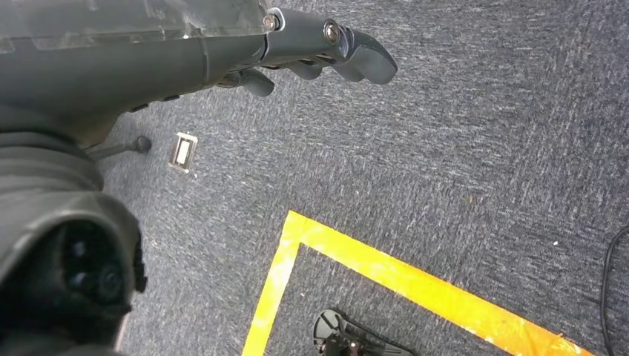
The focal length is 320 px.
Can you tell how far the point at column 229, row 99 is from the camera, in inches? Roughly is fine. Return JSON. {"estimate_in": 35}
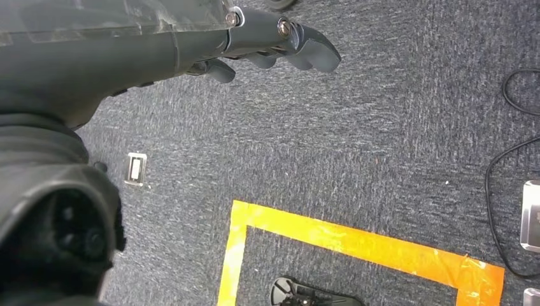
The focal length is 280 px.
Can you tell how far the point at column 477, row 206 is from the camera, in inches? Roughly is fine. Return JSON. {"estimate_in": 19}
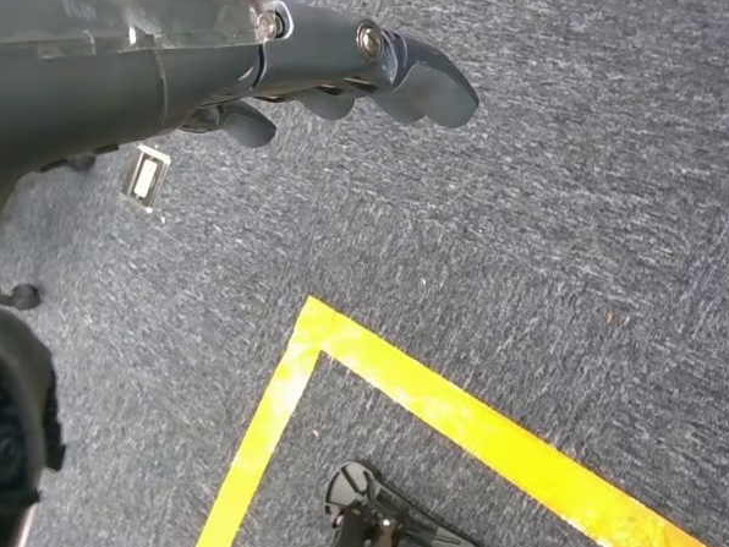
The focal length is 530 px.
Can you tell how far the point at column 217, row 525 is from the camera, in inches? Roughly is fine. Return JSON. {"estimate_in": 30}
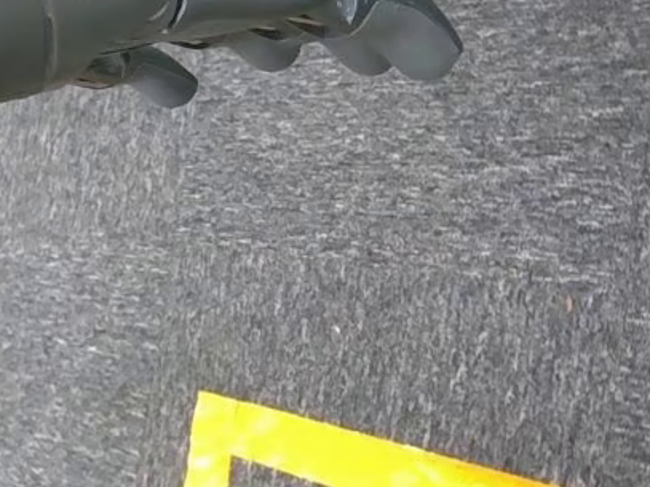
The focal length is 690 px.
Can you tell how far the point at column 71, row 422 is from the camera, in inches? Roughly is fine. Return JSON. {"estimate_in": 31}
